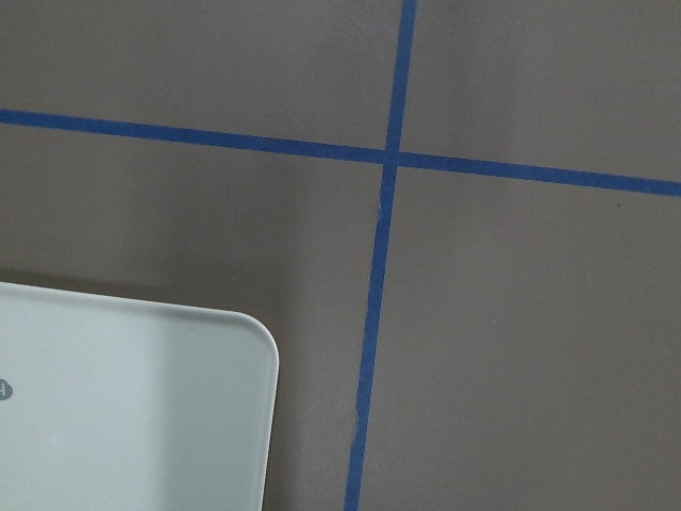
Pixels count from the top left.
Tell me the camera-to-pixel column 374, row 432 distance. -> 35.4 cm
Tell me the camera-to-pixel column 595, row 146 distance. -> 34.7 cm
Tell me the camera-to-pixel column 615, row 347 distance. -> 35.1 cm
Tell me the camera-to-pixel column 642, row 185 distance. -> 34.8 cm
